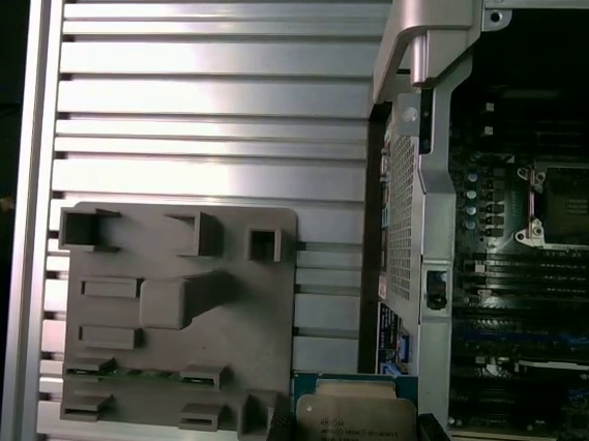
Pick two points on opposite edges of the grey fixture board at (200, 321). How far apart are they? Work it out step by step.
Real span ≈ 21.4 cm
Opposite edges: (67, 317), (291, 325)
Span in the image = √((291 - 67)² + (325 - 317)²) = 224 px
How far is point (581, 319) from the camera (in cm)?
34.2
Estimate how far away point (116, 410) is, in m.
0.381
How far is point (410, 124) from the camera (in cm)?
22.6
